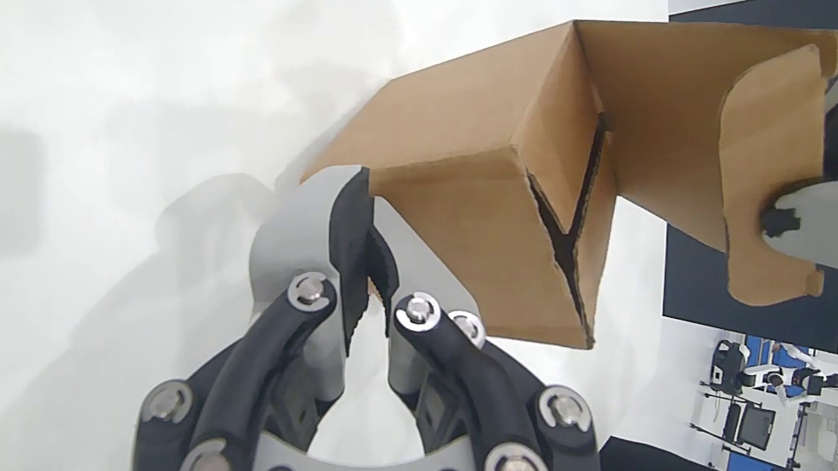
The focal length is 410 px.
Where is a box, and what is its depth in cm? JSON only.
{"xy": [508, 153], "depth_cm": 10.3}
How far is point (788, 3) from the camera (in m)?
0.751
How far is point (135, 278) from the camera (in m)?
0.128
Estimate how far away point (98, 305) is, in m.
0.122
